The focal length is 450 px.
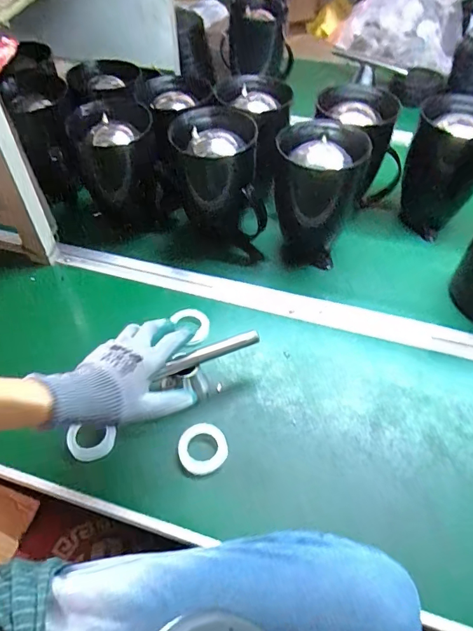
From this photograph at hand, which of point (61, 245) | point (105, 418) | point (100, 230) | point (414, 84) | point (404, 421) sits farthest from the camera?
point (414, 84)

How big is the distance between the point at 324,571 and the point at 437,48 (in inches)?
74.69

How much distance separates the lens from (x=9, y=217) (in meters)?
0.708

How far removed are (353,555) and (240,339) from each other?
27.6 centimetres

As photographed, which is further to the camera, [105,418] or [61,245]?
[61,245]

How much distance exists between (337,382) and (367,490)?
0.141 metres

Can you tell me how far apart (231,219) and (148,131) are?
0.645 ft

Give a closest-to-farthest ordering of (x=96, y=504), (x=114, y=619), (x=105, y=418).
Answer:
1. (x=114, y=619)
2. (x=105, y=418)
3. (x=96, y=504)

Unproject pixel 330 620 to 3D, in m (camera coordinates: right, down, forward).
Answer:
(0.068, 0.222, 0.327)

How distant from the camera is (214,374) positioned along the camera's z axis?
0.612 metres

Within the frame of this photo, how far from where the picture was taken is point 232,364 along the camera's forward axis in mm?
616

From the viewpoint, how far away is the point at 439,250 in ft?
2.540

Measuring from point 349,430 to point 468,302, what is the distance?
28.4 cm

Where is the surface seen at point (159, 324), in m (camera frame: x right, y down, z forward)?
(-0.091, 0.011, 0.527)

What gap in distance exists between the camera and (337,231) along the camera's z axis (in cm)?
73.4

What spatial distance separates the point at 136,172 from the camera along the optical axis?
73.1cm

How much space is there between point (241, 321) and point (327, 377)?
0.148 metres

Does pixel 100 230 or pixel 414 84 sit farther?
pixel 414 84

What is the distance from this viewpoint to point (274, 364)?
0.621m

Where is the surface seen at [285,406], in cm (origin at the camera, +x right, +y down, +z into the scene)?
(6.3, 11.8, 58.1)

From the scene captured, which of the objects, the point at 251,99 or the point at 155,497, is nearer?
the point at 155,497

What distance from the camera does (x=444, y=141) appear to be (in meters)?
0.729

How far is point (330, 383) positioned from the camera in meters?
0.599
